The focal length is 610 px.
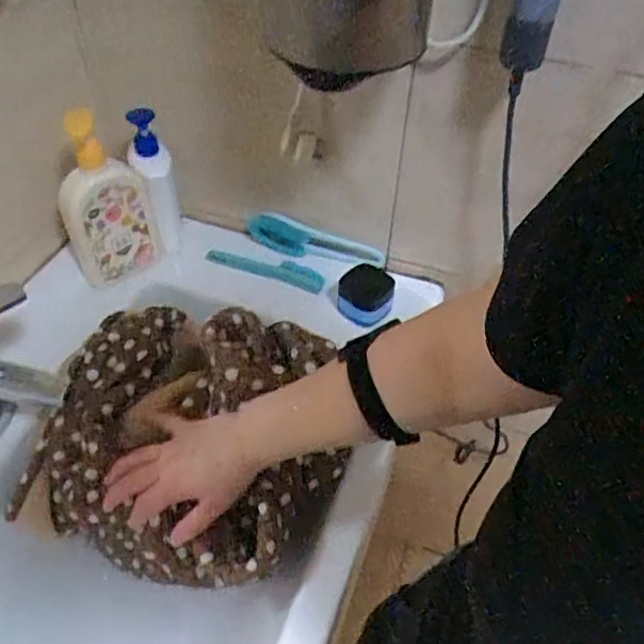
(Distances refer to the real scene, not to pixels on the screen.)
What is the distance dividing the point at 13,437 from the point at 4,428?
0.015m

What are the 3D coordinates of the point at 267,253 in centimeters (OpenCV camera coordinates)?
(-7.7, -9.7, 85.9)

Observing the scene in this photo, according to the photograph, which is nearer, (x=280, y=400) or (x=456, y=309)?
(x=456, y=309)

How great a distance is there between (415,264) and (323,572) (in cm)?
42.2

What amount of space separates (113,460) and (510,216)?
49.4cm

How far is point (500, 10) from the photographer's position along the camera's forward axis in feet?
1.952

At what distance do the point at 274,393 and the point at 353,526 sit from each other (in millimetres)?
167

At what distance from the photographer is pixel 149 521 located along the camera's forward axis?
0.565 meters

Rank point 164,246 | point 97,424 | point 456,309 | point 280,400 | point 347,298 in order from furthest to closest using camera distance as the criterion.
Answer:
point 164,246 > point 347,298 > point 97,424 > point 280,400 > point 456,309

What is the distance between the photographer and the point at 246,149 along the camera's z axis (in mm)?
754

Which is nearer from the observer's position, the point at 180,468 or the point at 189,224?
the point at 180,468

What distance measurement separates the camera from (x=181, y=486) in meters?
0.553

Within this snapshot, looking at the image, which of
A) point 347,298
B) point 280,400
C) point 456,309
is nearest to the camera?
point 456,309

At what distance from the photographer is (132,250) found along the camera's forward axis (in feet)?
2.717

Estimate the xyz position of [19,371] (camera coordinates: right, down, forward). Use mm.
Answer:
(-313, 51, 631)

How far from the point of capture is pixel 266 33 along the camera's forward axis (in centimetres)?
53.7

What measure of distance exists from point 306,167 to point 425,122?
16.9cm

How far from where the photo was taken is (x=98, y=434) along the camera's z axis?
0.602 metres

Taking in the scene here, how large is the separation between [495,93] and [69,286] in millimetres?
566

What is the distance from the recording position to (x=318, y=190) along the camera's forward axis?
2.742ft

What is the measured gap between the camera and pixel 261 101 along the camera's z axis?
2.172 ft

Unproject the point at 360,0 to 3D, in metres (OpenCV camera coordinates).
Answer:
(0.032, -0.268, 0.509)

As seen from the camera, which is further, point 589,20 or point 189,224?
point 189,224
